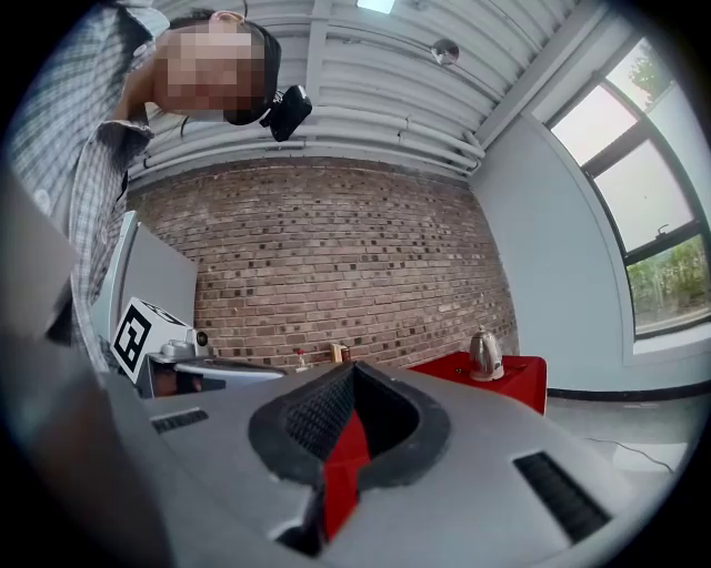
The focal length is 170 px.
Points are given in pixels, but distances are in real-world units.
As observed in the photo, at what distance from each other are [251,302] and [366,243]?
0.823 meters

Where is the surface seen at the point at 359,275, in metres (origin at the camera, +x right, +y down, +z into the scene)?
(0.030, -0.038, 1.070)

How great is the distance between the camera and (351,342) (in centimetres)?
95.2

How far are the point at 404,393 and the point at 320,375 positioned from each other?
50mm

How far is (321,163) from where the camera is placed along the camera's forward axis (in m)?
1.271

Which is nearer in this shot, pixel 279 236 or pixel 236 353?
pixel 236 353

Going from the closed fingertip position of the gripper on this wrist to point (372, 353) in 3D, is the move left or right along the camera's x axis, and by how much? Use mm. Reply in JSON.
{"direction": "right", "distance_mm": 115}

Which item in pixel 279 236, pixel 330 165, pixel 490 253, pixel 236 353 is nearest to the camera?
pixel 236 353

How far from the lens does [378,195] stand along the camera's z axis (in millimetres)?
1288

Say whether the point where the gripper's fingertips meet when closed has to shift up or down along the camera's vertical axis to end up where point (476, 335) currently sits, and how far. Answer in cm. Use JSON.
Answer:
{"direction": "down", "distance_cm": 19.3}

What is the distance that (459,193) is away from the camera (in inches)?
62.31

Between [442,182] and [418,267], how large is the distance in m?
1.180

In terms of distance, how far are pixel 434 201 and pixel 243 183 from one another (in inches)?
66.47

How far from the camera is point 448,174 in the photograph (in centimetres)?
164.3

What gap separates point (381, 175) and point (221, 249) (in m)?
1.421

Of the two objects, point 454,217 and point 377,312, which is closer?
point 377,312

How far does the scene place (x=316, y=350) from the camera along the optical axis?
898mm

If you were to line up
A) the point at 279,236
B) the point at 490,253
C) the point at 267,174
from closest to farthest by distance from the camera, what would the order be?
the point at 279,236, the point at 267,174, the point at 490,253

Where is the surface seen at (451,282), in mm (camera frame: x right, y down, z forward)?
(769, 6, 1221)

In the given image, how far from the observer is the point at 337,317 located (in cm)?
97.2

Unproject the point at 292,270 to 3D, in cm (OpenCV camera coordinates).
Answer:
(-37.9, -7.0, 98.5)

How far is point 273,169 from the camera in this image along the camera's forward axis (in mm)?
1160

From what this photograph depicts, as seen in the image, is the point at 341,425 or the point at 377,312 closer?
the point at 341,425

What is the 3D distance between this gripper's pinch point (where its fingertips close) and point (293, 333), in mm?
891

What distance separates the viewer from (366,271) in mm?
1087

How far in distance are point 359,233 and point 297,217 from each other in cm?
44.7

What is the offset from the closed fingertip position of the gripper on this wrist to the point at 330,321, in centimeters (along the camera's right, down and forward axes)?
(-13.5, 17.9, 85.2)
